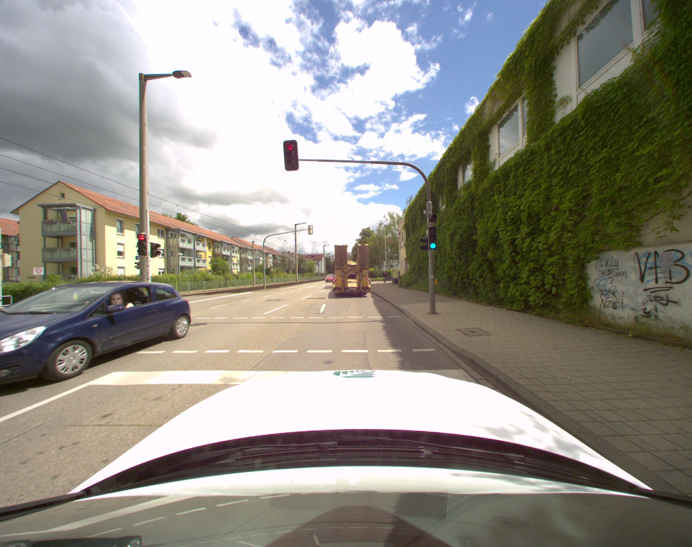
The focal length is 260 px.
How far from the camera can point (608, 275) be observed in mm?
5797

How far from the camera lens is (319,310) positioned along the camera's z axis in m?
11.2

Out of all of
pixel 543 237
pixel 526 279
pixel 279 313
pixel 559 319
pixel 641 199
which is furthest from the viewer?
pixel 279 313

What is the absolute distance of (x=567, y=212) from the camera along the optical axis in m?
6.32

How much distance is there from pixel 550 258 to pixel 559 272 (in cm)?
68

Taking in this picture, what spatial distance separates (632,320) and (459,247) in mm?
7669

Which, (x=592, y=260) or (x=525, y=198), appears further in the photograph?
(x=525, y=198)

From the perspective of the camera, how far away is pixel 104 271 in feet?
82.1

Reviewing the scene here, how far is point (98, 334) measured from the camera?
4.41 metres

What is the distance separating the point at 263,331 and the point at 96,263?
31360mm

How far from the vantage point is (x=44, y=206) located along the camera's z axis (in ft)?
82.6

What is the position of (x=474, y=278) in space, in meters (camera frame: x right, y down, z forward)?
(5.42, 0.28, 11.37)

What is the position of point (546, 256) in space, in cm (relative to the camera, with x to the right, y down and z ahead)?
(546, -44, 723)

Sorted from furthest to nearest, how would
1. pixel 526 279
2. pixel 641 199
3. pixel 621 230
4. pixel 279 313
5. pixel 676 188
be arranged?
pixel 279 313 > pixel 526 279 > pixel 621 230 > pixel 641 199 > pixel 676 188

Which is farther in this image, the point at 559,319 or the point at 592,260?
the point at 559,319

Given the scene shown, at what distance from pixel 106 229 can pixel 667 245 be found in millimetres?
39079

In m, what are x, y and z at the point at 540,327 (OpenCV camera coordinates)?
(4.50, 1.30, 6.14)

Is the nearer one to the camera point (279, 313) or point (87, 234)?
point (279, 313)

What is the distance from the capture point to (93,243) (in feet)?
88.4

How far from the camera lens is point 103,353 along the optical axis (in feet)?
14.5

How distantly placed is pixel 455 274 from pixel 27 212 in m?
42.1

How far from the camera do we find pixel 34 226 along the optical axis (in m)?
27.1

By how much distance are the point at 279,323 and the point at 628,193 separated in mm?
9013
